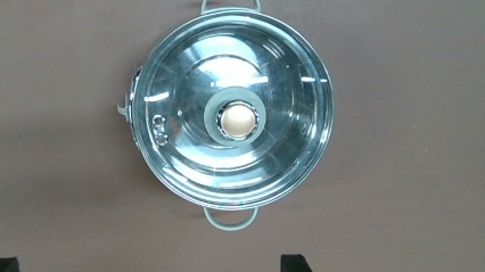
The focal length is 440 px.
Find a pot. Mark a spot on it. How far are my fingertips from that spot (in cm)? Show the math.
Where the fingertips would meet: at (151, 263), depth ≈ 16.4 cm
Pot: at (236, 112), depth ≈ 48.4 cm
Ahead = object depth - fingertip depth = 48.4 - 16.4 = 32.0 cm
Right of the fingertips ≈ 7.2 cm
Down from the fingertips ≈ -5.0 cm
Straight-line distance = √(ahead² + right² + down²) = √(32.0² + 7.2² + (-5.0)²) = 33.2 cm
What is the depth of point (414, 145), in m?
0.659
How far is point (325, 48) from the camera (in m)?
0.642
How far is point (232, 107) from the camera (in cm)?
48.6
